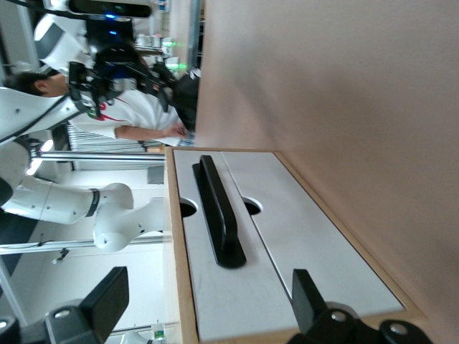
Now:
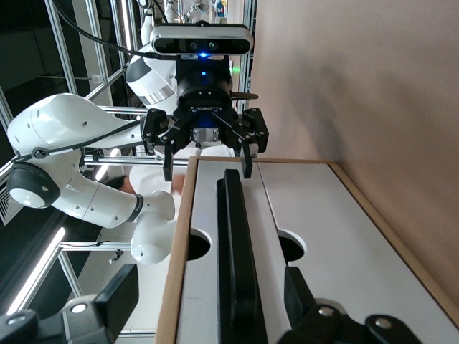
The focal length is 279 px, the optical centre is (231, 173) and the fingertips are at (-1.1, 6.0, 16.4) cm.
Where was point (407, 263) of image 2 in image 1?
[326, 215]
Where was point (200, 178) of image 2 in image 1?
[178, 163]
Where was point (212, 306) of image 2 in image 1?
[207, 242]
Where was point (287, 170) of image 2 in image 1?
[243, 156]
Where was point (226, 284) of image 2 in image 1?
[216, 228]
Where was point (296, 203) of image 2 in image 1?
[252, 179]
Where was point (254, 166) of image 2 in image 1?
[217, 154]
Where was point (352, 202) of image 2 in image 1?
[291, 178]
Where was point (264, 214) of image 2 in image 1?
[231, 187]
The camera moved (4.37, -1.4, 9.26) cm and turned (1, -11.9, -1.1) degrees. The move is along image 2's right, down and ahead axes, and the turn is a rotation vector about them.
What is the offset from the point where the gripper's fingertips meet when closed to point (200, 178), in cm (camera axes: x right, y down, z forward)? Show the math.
Same point in image 1: (178, 163)
Lens distortion: small
With the camera's turn undone = (178, 163) rotated by (-1, 11.9, 1.1) degrees = (237, 168)
Disparity in x = 237 - 200 = 37 px
Pixels from centre = 237 - 231 = 6 px
Depth = (focal length · move right - pixels from centre · move ahead) / disparity = (279 · 4.37 - 6 · 9.26) / 37 = (1219.23 - 55.56) / 37 = 1163.67 / 37 = 31.5 cm
Right of the camera = (x - centre x) · depth / focal length = (200 - 231) · 31.5 / 279 = -3.5 cm
Down from the camera = (y - centre y) · depth / focal length = (178 - 173) · 31.5 / 279 = 0.6 cm
From the fingertips = (right, down, depth) - fingertips = (-3.5, 0.6, 31.5) - (-1.1, 6.0, 16.4) = (-2.4, -5.4, 15.1) cm
If I closed now, would that point be between the fingertips? no
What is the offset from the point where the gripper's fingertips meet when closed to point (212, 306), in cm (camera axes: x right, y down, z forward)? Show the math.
Same point in image 1: (207, 242)
Lens distortion: small
With the camera's turn undone = (207, 242) rotated by (-1, 11.9, 1.1) degrees = (264, 248)
Disparity in y = 248 - 306 = -58 px
Pixels from centre = 248 - 173 = 75 px
Depth = (focal length · move down - pixels from centre · move ahead) / disparity = (279 · (-1.4) - 75 · 9.26) / (-58) = (-390.6 - 694.5) / (-58) = -1085.1 / (-58) = 18.7 cm
Right of the camera = (x - centre x) · depth / focal length = (212 - 231) · 18.7 / 279 = -1.3 cm
Down from the camera = (y - centre y) · depth / focal length = (306 - 173) · 18.7 / 279 = 8.9 cm
From the fingertips = (right, down, depth) - fingertips = (-1.3, 8.9, 18.7) - (-1.1, 6.0, 16.4) = (-0.2, 2.9, 2.3) cm
If I closed now, would that point be between the fingertips? no
